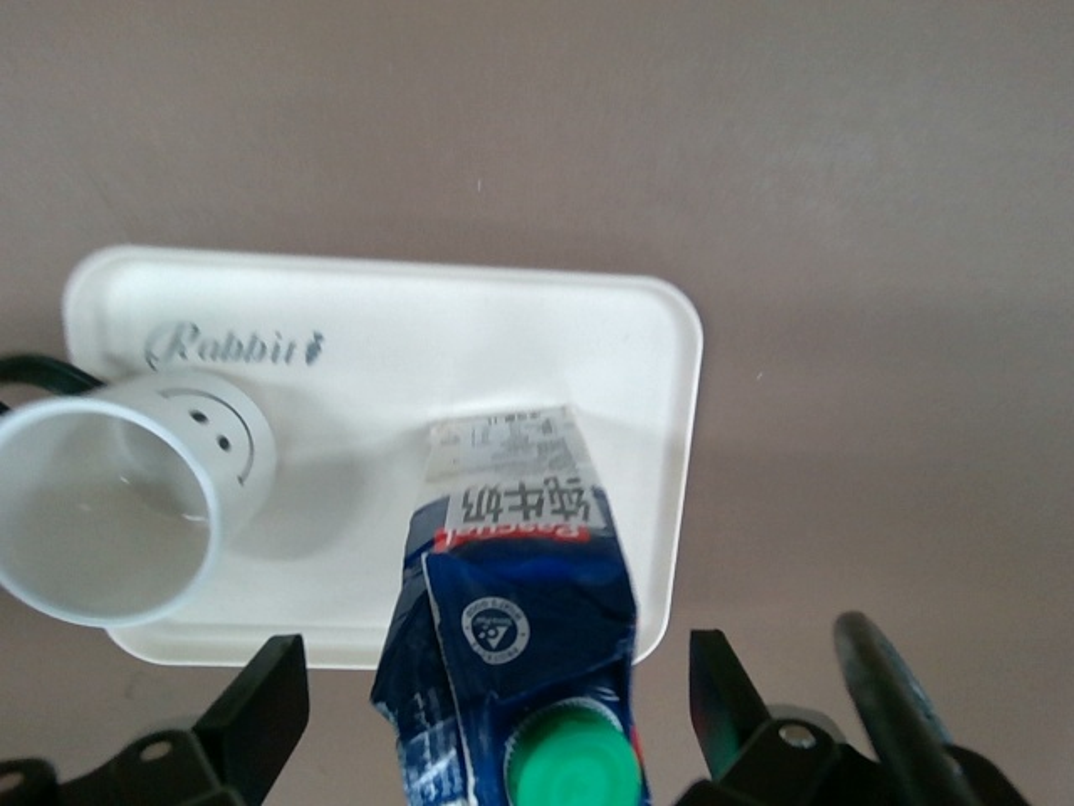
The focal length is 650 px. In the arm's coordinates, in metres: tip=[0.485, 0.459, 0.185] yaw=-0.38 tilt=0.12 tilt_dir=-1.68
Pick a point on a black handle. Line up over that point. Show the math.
Black handle: pixel (46, 373)
Spot straight below the gripper: (498, 642)
Gap right in the image ≈ -0.209 m
Gap up in the image ≈ 0.045 m
Image right, in the arm's axes = (cos(yaw), sin(yaw)) = (cos(-0.38), sin(-0.38)) = (0.929, -0.371)
Image up, in the arm's axes = (-sin(yaw), cos(yaw)) = (0.371, 0.929)
Move = gap right × image right + gap up × image up = -0.209 × (0.929, -0.371) + 0.045 × (0.371, 0.929) = (-0.177, 0.119) m
Goal = tip + move = (0.485, 0.459) + (-0.177, 0.119) = (0.308, 0.578) m
Distance to move = √((-0.177)² + 0.119²) = 0.213 m
Already lined up (within 0.02 m)? 0.213 ≥ 0.02, so no
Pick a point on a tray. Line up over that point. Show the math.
Tray: pixel (356, 353)
Spot straight below the gripper: (498, 642)
Gap right in the image ≈ -0.072 m
Gap up in the image ≈ 0.048 m
Image right, in the arm's axes = (cos(yaw), sin(yaw)) = (cos(-0.38), sin(-0.38)) = (0.929, -0.371)
Image up, in the arm's axes = (-sin(yaw), cos(yaw)) = (0.371, 0.929)
Move = gap right × image right + gap up × image up = -0.072 × (0.929, -0.371) + 0.048 × (0.371, 0.929) = (-0.049, 0.071) m
Goal = tip + move = (0.485, 0.459) + (-0.049, 0.071) = (0.436, 0.530) m
Distance to move = √((-0.049)² + 0.071²) = 0.086 m
Already lined up (within 0.02 m)? 0.086 ≥ 0.02, so no
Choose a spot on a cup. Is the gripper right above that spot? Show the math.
Cup: pixel (128, 477)
Spot straight below the gripper: (498, 642)
Gap right in the image ≈ -0.186 m
Gap up in the image ≈ -0.010 m, after correcting for the viewing angle (in raw pixels, the point is above the landing spot)
Image right, in the arm's axes = (cos(yaw), sin(yaw)) = (cos(-0.38), sin(-0.38)) = (0.929, -0.371)
Image up, in the arm's axes = (-sin(yaw), cos(yaw)) = (0.371, 0.929)
Move = gap right × image right + gap up × image up = -0.186 × (0.929, -0.371) + (-0.010) × (0.371, 0.929) = (-0.177, 0.060) m
Goal = tip + move = (0.485, 0.459) + (-0.177, 0.060) = (0.308, 0.519) m
Distance to move = √((-0.177)² + 0.060²) = 0.187 m
Lined up (within 0.02 m)? 0.187 ≥ 0.02, so no
